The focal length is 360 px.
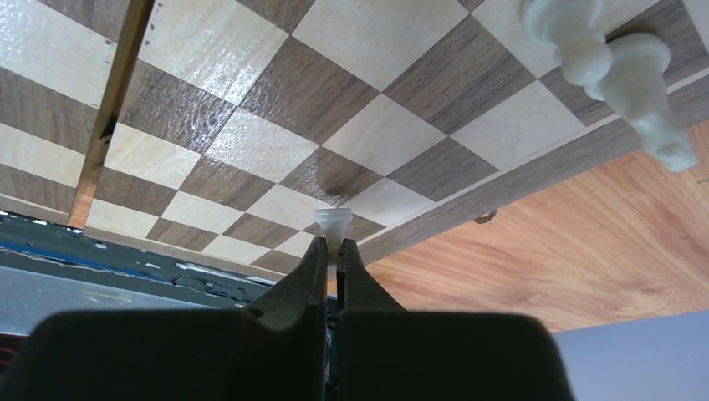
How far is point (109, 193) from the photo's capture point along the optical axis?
0.153 m

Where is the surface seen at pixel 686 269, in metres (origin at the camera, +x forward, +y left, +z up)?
(0.269, -0.254, -0.054)

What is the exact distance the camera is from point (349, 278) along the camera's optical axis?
0.313 ft

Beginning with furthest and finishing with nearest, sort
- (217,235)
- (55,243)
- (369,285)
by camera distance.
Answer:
(55,243) → (217,235) → (369,285)

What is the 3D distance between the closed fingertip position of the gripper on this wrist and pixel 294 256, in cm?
6.7

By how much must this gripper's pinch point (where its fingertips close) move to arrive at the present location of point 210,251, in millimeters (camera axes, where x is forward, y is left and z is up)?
(57, 75, -11)

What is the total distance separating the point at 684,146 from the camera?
0.076m

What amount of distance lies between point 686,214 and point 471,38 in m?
0.204

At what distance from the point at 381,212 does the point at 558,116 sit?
7.9 cm

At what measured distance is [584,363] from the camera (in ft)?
1.606

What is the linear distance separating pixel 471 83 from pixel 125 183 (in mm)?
136

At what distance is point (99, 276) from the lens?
32.5 cm

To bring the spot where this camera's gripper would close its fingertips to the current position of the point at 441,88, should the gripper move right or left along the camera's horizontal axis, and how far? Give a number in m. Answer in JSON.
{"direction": "right", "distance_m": 0.031}

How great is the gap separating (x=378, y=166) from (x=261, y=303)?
0.071 meters

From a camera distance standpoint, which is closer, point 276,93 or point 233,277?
point 276,93

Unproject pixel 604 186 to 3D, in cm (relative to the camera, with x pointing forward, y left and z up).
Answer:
(18.2, -13.0, 0.6)

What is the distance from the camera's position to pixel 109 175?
141 mm

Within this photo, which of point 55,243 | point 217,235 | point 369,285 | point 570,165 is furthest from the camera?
point 55,243

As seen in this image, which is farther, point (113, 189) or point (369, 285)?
point (113, 189)

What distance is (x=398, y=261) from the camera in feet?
0.913

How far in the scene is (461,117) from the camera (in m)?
0.110

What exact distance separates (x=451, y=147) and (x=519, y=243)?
0.500 feet

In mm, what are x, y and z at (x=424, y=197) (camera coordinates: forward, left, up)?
(152, -31, 0)

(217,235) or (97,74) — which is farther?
(217,235)

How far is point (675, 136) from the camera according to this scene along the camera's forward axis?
0.248ft

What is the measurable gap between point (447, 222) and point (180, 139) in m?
0.119

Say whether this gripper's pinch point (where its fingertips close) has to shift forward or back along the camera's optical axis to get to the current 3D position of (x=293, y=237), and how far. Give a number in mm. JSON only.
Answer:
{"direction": "forward", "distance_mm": 39}
